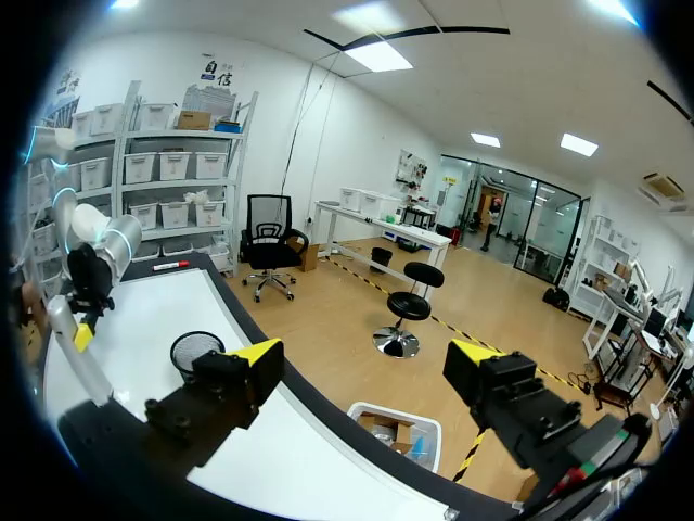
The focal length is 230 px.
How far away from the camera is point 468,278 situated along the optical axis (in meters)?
3.498

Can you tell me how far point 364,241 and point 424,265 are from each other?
8.453 feet

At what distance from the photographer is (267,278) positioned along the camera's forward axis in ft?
6.663

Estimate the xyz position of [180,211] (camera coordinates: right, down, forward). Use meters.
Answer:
(-1.557, -0.429, 1.488)

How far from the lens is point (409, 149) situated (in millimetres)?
4379

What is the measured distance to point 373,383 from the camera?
4.248 ft

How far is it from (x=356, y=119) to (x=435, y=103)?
1.399 metres

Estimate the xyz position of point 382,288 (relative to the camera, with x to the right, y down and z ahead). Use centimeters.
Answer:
(24.7, 31.2, 258.9)

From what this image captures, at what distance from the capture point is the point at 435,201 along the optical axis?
5861mm

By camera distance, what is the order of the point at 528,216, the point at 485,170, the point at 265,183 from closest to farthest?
the point at 265,183 < the point at 528,216 < the point at 485,170

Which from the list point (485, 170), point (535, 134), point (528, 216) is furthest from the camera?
point (485, 170)

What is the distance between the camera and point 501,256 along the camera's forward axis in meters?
5.113

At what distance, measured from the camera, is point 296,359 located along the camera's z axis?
1.358 metres

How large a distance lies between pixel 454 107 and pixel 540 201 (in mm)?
3486

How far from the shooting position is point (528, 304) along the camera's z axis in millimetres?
2880

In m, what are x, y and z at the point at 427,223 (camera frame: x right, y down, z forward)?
(1.246, -0.699, 4.077)

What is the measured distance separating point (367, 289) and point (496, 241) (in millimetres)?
4430

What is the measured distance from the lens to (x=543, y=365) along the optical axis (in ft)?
4.946

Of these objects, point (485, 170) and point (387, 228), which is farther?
point (485, 170)

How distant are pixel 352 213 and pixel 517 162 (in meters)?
5.113

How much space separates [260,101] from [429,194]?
15.797ft

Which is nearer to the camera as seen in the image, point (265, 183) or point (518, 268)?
point (265, 183)

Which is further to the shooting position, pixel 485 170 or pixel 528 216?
pixel 485 170
